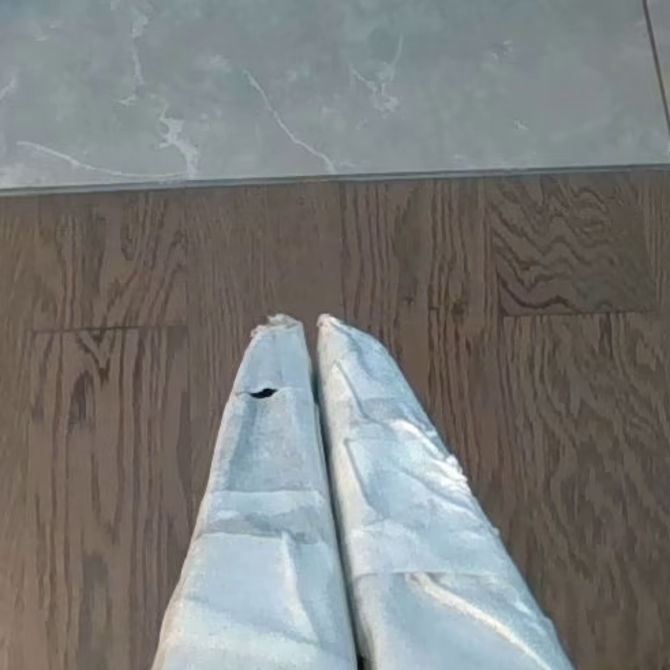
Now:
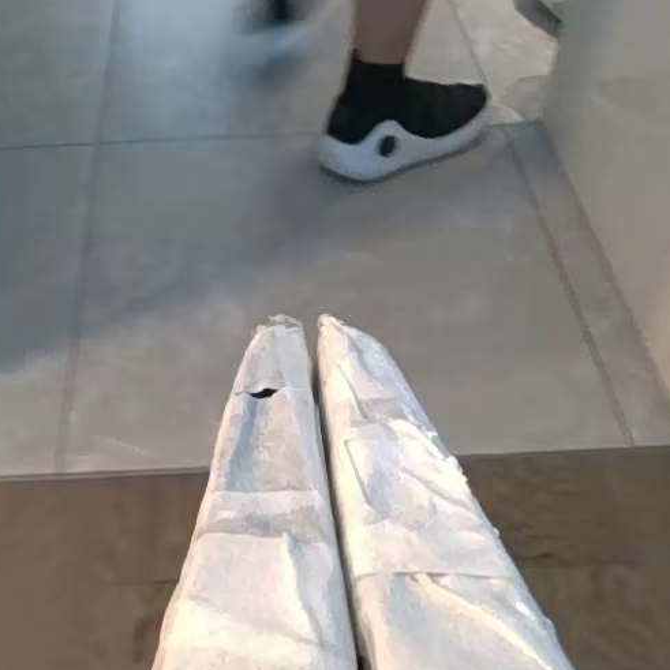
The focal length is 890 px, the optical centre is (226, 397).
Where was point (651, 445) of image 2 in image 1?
out of view
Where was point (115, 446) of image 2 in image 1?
[44, 154]
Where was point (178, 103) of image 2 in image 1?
out of view
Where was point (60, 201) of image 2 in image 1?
out of view
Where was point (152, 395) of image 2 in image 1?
[88, 83]
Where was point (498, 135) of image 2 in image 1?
out of view
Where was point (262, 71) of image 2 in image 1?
out of view
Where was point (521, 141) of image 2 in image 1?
out of view
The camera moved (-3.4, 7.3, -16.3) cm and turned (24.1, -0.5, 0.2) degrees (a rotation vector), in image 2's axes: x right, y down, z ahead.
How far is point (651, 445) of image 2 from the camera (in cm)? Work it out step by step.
Match in image 1: out of view, so can't triangulate
Depth ~ 95.8 cm
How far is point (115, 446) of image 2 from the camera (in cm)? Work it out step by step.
Match in image 1: (44, 154)
Lens distortion: small
Without the rotation = (44, 154) rotated by (-24.1, 0.5, -0.2) degrees = (56, 536)
Shift in y = 536 - 446 = 90 px
Pixels from centre = 536 - 397 = 139 px
Depth = (focal length * move down - pixels from centre * move ahead) / shift = (890 * 7.3 - 139 * (-16.3)) / 90 = (6497 - (-2265.7)) / 90 = 8762.7 / 90 = 97.4 cm
